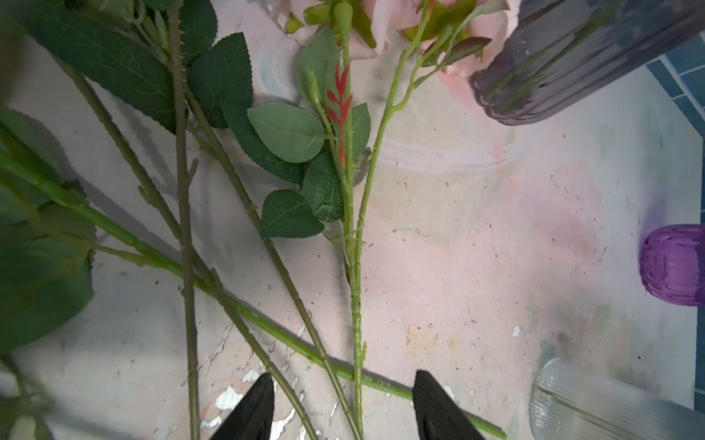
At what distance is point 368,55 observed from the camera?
15.3 centimetres

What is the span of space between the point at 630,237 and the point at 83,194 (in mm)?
565

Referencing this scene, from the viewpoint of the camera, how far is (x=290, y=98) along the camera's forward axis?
14.9cm

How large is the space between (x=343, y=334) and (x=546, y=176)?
26.3 centimetres

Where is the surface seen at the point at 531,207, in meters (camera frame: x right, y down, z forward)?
(0.189, -0.026, 0.248)

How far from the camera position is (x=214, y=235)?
132 mm

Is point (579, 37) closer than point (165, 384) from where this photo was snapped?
No

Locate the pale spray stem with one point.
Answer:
(355, 305)

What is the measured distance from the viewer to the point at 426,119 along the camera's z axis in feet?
0.63

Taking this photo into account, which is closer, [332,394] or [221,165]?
[221,165]

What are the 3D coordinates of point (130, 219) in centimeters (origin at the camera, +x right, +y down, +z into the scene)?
(-10.2, -0.7, 11.7)

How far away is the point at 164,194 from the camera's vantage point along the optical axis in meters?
0.12

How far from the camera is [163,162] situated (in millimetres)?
123

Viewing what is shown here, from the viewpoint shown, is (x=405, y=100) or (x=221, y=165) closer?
(x=221, y=165)

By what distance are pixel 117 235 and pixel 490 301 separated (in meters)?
0.26

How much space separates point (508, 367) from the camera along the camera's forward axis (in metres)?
0.23

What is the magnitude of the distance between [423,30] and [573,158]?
0.25m

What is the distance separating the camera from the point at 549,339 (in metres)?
0.26
